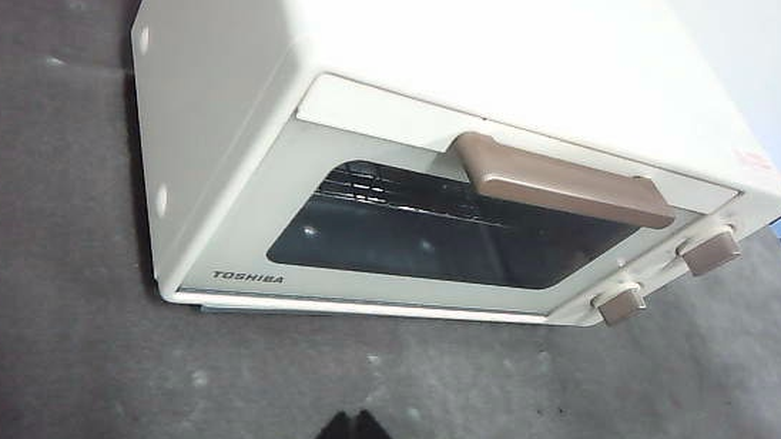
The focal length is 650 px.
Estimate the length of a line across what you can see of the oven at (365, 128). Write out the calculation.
True size ≈ 38.5 cm
Opposite edges: (140, 128), (748, 128)
Size in pixels = 748 - 140 = 608 px
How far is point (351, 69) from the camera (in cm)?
23.2
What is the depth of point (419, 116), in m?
0.260
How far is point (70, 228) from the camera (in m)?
0.373
